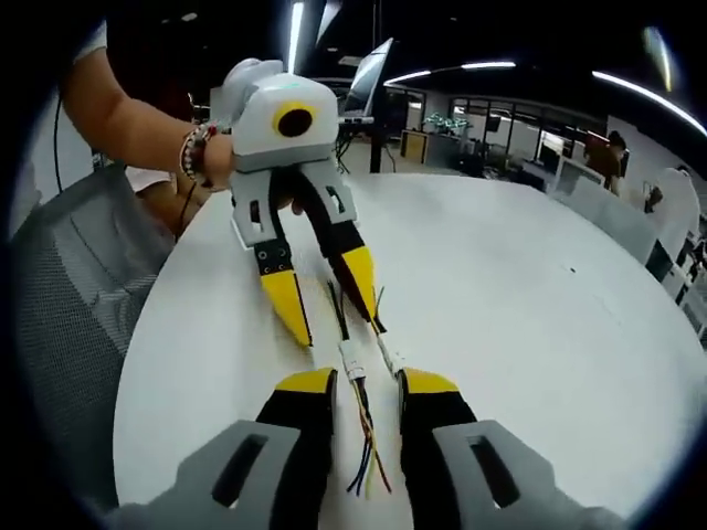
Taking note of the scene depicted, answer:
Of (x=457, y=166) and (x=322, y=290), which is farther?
(x=457, y=166)

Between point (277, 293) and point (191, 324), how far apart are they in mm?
116

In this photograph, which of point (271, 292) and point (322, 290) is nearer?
point (271, 292)

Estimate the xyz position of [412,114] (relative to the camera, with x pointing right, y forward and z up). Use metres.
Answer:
(1.210, 4.490, 3.601)

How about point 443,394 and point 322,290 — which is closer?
point 443,394

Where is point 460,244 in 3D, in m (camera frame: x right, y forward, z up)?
(0.138, 0.303, 0.034)

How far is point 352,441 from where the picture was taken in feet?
0.362

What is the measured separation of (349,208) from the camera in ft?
0.541

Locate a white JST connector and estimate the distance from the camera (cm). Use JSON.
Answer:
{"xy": [352, 361], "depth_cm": 15.5}

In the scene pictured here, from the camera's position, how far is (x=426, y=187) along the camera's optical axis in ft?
1.742

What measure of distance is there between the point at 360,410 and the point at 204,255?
0.862 feet

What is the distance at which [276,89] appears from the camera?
101mm

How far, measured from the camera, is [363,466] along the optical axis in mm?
96

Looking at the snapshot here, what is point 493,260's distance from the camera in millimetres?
275

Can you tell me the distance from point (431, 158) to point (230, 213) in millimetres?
4488

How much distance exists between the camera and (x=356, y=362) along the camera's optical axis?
155mm

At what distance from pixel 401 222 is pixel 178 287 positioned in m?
0.317

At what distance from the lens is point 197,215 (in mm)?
367
